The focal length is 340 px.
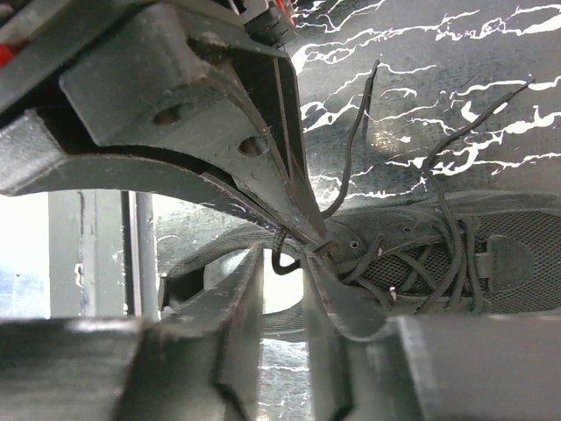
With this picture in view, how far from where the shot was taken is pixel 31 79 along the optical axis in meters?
0.06

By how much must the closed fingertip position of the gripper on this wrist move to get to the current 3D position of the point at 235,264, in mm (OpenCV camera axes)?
(-35, 19, 112)

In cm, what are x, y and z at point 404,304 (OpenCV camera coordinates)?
(6.3, 4.7, 17.9)

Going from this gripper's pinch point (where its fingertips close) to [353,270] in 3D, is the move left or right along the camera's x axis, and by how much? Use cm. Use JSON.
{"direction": "right", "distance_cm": 3.8}

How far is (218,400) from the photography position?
64 mm

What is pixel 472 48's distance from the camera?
25.8 cm

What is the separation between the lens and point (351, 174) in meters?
0.29

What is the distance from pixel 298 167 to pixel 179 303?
0.12 m

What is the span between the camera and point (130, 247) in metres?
0.38

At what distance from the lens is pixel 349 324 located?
72 mm

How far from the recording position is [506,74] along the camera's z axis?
0.25 m

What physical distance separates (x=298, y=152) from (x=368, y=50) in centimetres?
20.2

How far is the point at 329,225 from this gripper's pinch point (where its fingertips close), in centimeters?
5.3

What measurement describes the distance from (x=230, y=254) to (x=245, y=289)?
15.7 centimetres

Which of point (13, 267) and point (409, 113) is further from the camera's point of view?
point (13, 267)

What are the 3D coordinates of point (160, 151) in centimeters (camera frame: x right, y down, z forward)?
(-3.1, -1.6, 8.6)

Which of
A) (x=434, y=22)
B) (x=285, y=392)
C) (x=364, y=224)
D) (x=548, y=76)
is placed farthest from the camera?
(x=285, y=392)

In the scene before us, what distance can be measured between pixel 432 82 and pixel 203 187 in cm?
23.5

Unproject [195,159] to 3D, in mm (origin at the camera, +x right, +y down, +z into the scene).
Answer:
(-25, -16, 99)

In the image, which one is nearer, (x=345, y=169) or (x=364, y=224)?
(x=364, y=224)

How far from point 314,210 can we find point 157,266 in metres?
0.26

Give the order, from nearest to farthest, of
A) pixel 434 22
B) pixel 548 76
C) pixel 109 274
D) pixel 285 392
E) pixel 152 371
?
pixel 152 371 < pixel 548 76 < pixel 434 22 < pixel 285 392 < pixel 109 274

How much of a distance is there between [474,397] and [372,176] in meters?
0.26

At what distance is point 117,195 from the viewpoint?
15.08 inches

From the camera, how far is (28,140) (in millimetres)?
62

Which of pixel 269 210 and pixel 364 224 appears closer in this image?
pixel 269 210

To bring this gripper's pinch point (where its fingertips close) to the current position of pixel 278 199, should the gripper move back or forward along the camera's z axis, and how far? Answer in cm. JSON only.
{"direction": "back", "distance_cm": 3.0}
